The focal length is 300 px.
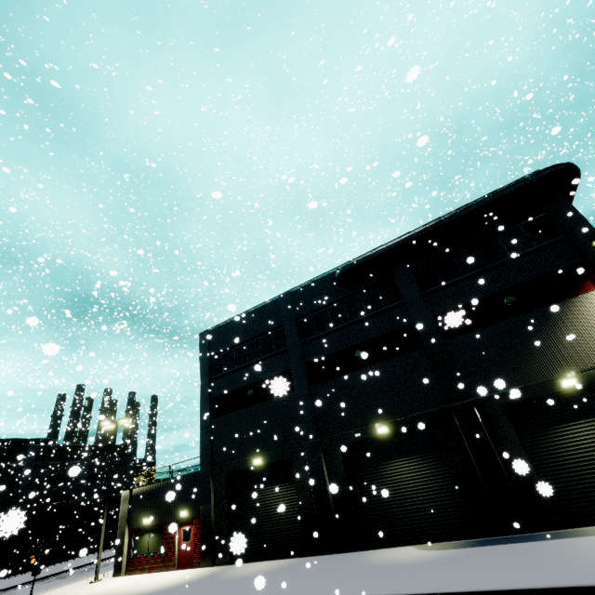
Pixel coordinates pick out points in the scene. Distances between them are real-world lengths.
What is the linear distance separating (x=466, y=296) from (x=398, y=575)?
12.2 metres

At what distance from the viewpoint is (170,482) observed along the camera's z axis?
20.7m

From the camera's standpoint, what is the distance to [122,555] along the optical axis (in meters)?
20.1

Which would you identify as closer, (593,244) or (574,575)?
(574,575)

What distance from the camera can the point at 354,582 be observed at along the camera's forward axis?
9.93 m

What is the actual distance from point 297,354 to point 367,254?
25.4 feet

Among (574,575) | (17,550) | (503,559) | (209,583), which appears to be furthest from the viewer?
(17,550)

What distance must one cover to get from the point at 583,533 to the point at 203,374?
2125 centimetres

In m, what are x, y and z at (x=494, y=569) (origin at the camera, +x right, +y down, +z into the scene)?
(5.73, 7.93, 8.67)

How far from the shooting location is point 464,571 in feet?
29.5

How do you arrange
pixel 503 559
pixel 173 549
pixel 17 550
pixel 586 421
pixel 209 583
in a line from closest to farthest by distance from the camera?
1. pixel 503 559
2. pixel 586 421
3. pixel 209 583
4. pixel 173 549
5. pixel 17 550

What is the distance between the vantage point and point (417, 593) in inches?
321

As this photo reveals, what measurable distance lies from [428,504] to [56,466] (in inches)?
2274

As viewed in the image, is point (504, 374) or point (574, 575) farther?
point (504, 374)

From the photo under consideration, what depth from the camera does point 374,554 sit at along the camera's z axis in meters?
12.6

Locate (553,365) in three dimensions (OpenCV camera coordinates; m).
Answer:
(11.02, 2.94, 12.80)

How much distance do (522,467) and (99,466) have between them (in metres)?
66.8

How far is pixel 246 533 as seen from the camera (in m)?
17.0

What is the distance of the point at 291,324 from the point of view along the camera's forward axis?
66.8 feet

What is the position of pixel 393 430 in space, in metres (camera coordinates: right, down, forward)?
(4.83, 6.70, 14.94)

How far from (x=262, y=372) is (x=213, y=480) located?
289 inches

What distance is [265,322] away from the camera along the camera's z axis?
21906mm

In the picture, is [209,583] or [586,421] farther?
[209,583]
